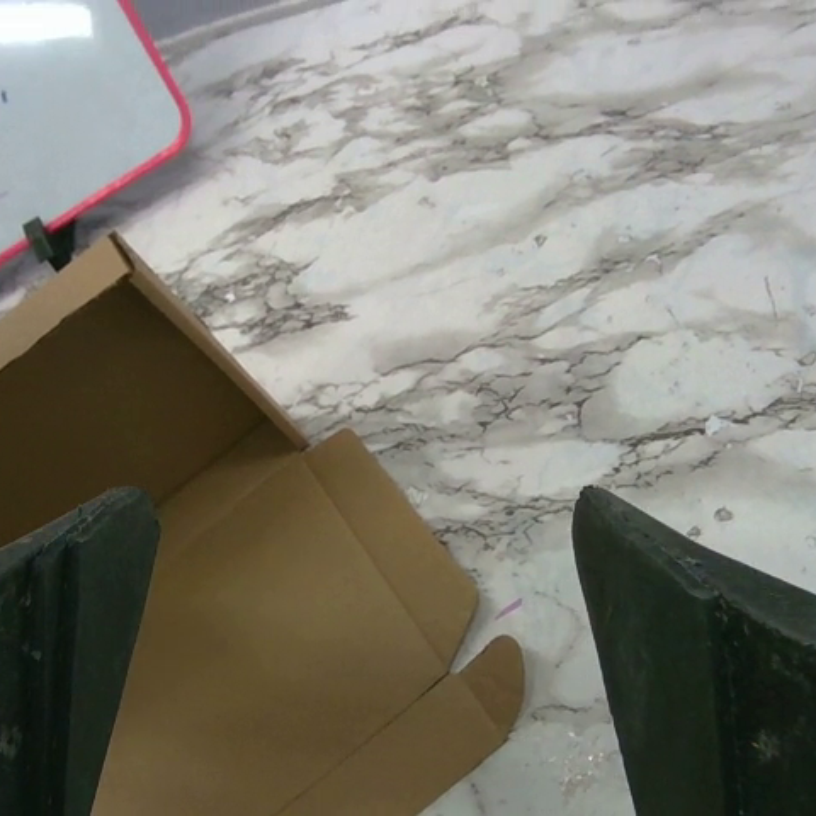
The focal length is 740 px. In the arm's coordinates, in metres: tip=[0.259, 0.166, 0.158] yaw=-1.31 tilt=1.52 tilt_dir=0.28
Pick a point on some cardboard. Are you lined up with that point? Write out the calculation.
Cardboard: at (300, 713)
Where the gripper would land if lowered straight down: (540, 695)
Offset right in the picture ≈ -0.093 m
Offset up in the picture ≈ 0.004 m
Picture right, in the arm's axes = (cos(yaw), sin(yaw)) = (cos(-1.31), sin(-1.31)) = (0.258, -0.966)
Picture up, in the arm's axes = (-sin(yaw), cos(yaw)) = (0.966, 0.258)
Move = offset right × picture right + offset up × picture up = -0.093 × (0.258, -0.966) + 0.004 × (0.966, 0.258) = (-0.020, 0.091) m
New position = tip + move = (0.259, 0.166) + (-0.020, 0.091) = (0.239, 0.257) m
Length of the move = √((-0.020)² + 0.091²) = 0.093 m
Lined up (within 0.02 m)? 0.093 ≥ 0.02, so no
